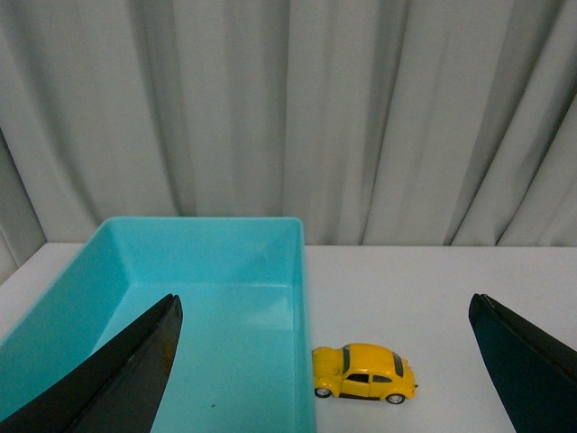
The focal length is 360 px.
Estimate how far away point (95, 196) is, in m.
0.535
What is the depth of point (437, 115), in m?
0.440
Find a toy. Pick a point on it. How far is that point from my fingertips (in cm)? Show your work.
Where the fingertips would meet: at (319, 297), depth ≈ 10.2 cm
Toy: at (365, 372), depth ≈ 33.5 cm
Forward = object depth - fingertip depth = 33.5 - 10.2 = 23.3 cm
Right of the fingertips ≈ 6.4 cm
Down from the fingertips ≈ 11.9 cm
Total distance = sqrt(forward^2 + right^2 + down^2) = sqrt(23.3^2 + 6.4^2 + 11.9^2) = 26.9 cm
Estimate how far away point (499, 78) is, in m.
0.436
